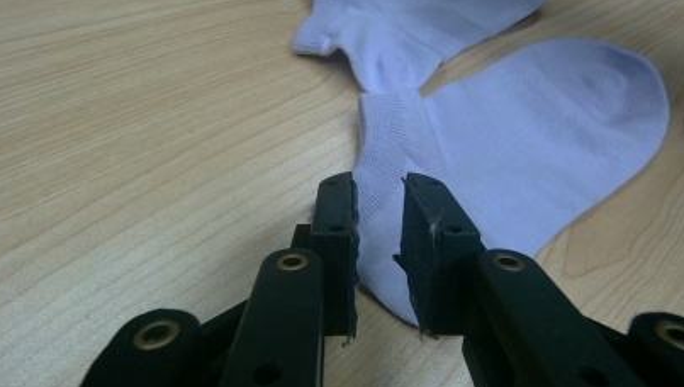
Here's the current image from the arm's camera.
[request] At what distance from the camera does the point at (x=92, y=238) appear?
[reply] Its depth is about 0.120 metres.
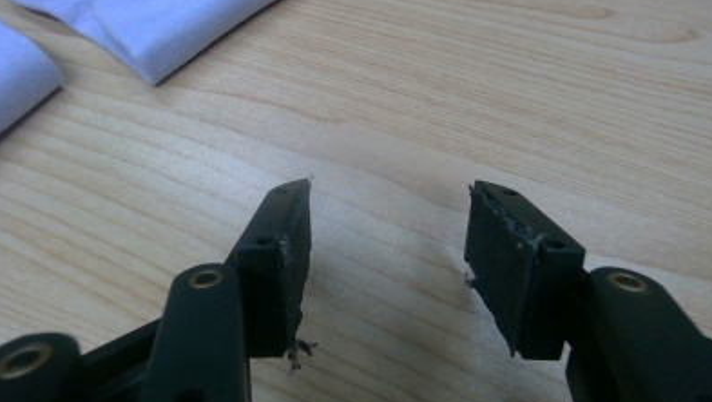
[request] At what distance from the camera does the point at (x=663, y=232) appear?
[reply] Its depth is about 0.122 metres.
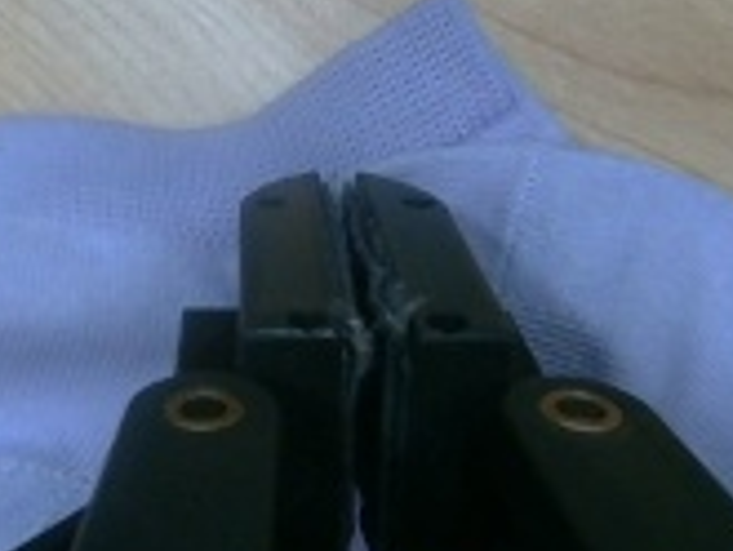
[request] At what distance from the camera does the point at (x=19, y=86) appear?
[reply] Its depth is about 0.126 metres.
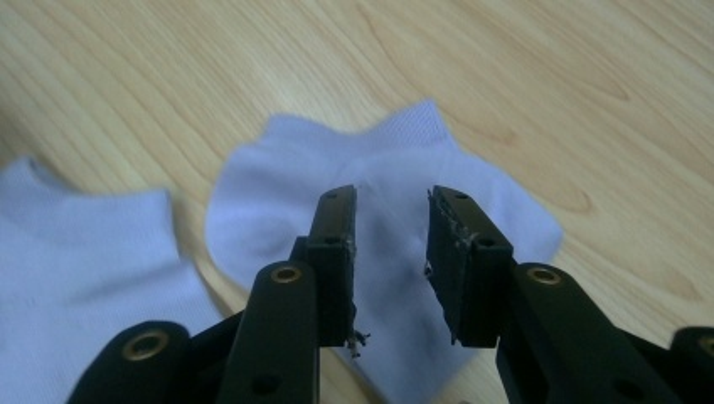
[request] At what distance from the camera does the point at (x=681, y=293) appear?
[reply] Its depth is about 0.144 metres.
